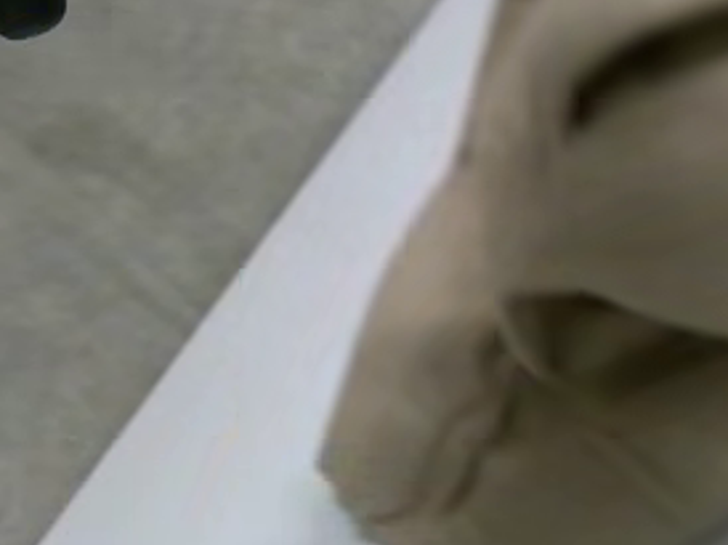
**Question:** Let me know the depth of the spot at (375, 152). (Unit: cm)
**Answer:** Depth: 51.5 centimeters.

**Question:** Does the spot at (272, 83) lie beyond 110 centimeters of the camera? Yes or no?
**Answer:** No.

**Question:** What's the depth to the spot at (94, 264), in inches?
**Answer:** That's 20.5 inches.

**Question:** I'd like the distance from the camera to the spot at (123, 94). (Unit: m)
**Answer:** Its depth is about 0.539 meters.

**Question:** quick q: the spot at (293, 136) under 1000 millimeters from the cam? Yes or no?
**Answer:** Yes.

